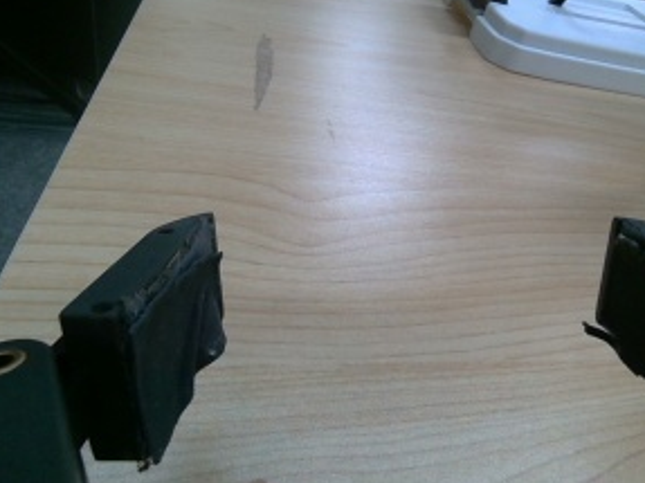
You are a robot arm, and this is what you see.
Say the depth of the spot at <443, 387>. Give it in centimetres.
around 16.7 centimetres
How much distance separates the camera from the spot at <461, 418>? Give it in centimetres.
around 15.9 centimetres
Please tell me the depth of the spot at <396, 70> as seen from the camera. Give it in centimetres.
around 35.6 centimetres
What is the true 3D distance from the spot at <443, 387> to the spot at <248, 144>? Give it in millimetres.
around 157 millimetres
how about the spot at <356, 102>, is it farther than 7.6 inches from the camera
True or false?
true
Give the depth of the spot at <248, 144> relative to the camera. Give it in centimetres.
around 25.6 centimetres
